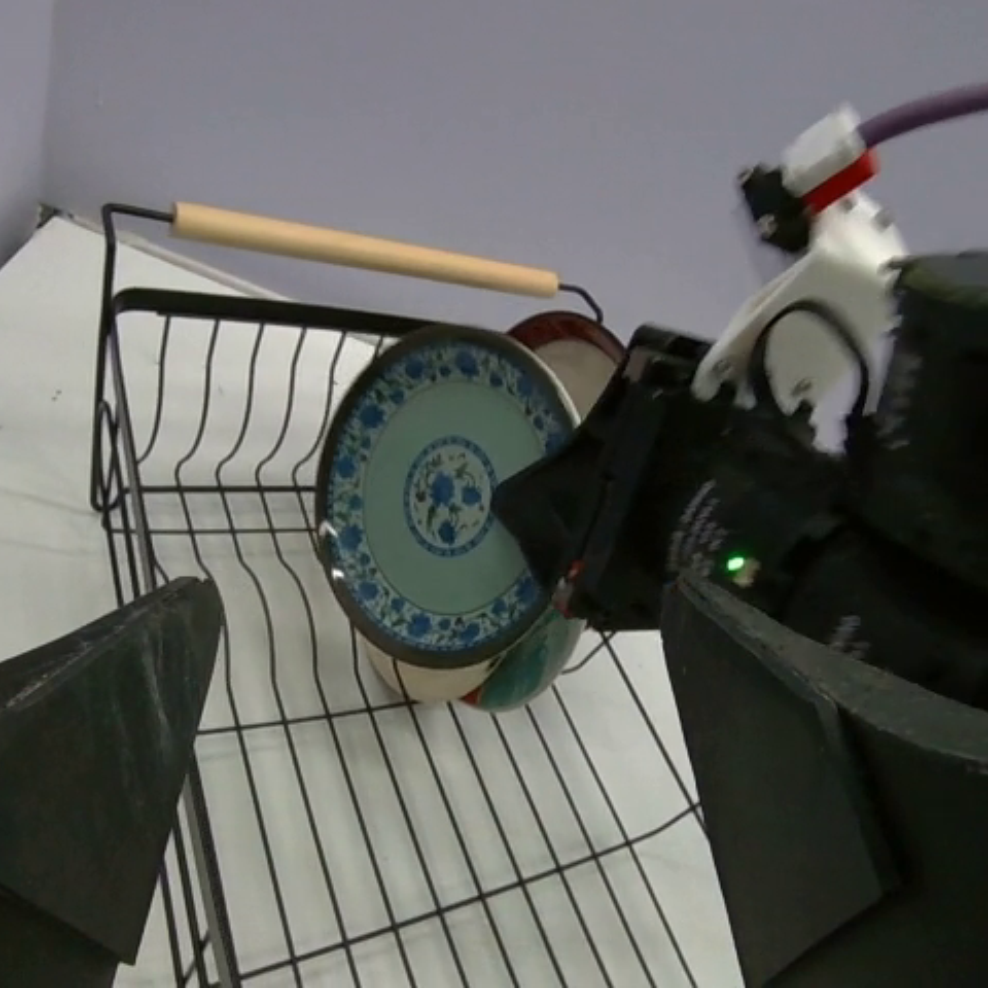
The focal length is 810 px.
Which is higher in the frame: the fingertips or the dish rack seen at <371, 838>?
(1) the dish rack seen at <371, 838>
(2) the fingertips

(2)

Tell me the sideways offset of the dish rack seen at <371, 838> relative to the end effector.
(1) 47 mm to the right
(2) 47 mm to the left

(2)

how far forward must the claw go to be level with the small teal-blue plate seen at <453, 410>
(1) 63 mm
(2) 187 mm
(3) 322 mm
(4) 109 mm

(2)

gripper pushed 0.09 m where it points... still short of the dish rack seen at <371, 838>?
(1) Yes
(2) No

(2)

